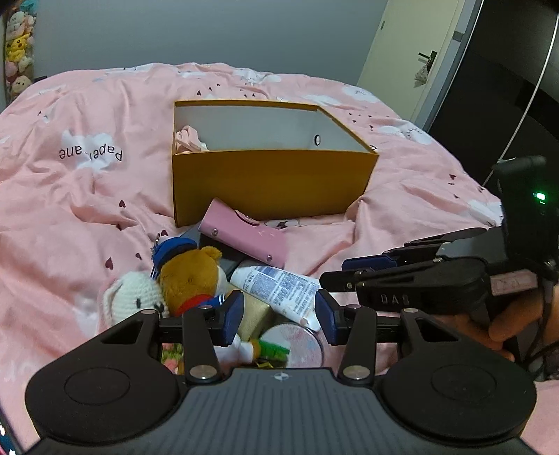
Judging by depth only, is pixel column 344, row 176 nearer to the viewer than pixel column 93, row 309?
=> no
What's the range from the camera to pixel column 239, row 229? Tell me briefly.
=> 290 mm or so.
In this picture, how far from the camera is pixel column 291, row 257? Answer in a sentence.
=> I'd estimate 308 mm.
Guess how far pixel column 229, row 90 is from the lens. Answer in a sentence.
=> That's 591 mm.
